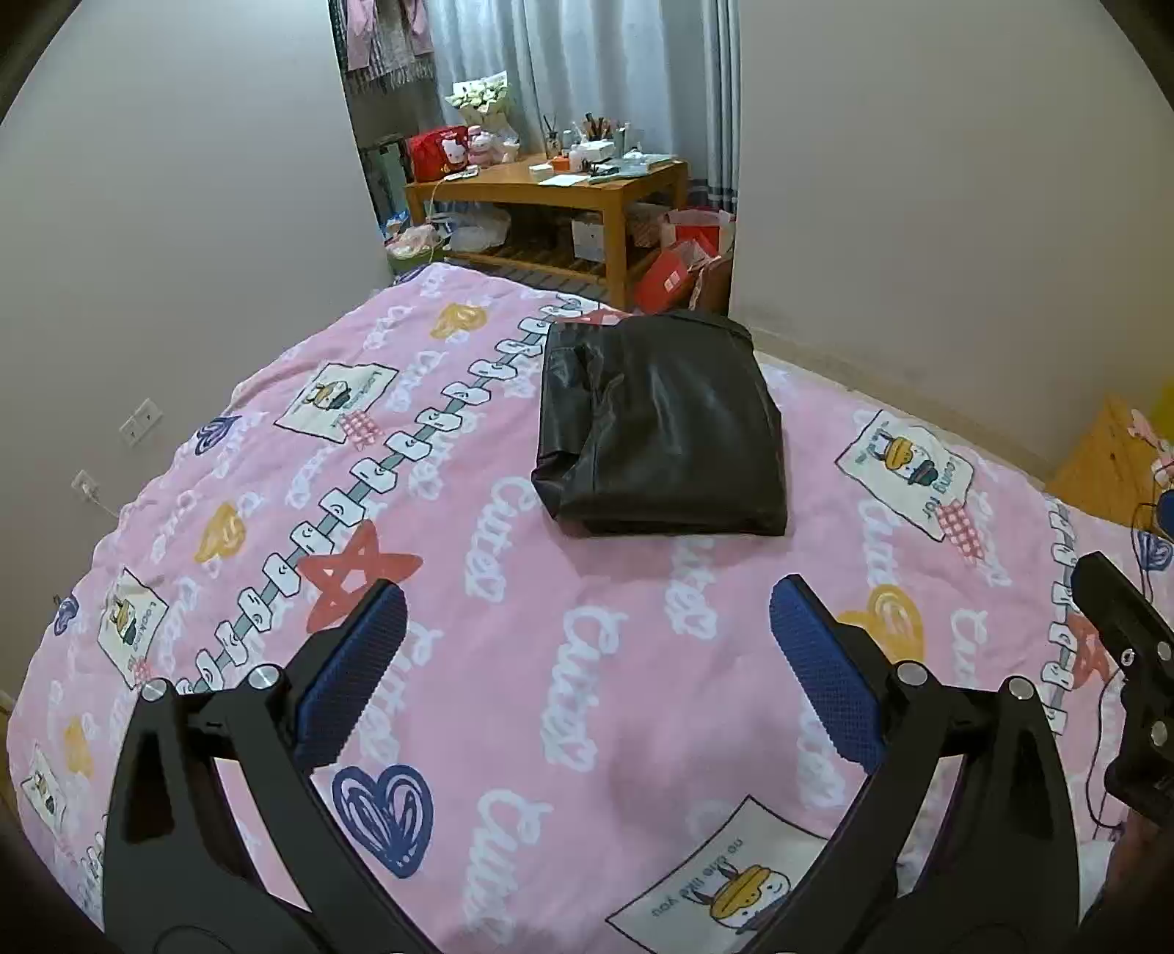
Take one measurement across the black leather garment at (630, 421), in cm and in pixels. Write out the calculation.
True size ≈ 28.8 cm
Endpoints: (540, 421), (780, 423)
Apparent size = √((780 − 540)² + (423 − 421)²) = 240 px
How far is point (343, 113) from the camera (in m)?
1.204
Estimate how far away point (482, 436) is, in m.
0.616
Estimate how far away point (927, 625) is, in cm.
33.8
